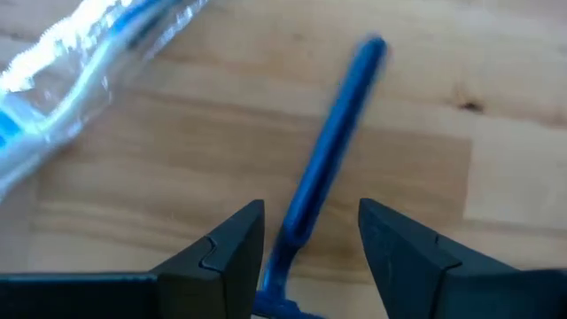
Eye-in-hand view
Q: What's the range from the camera to the surface at (x=492, y=243)?
[1] 0.059 m
[2] 0.122 m
A: [2]
Q: quick q: the surface at (x=301, y=41) farther from cam than the surface at (x=407, y=252)?
[1] Yes
[2] No
A: [1]
Q: Given 0.2 m, is the slim blue stick at (x=332, y=133) nearer the camera than that?
[1] No
[2] Yes
A: [2]
Q: Would you say the surface at (x=228, y=245) or the surface at (x=356, y=131) is farther from the camera?
[1] the surface at (x=356, y=131)
[2] the surface at (x=228, y=245)
A: [1]
Q: Which would the camera see as farther away: the surface at (x=417, y=243) or the surface at (x=339, y=245)?
[1] the surface at (x=339, y=245)
[2] the surface at (x=417, y=243)
A: [1]
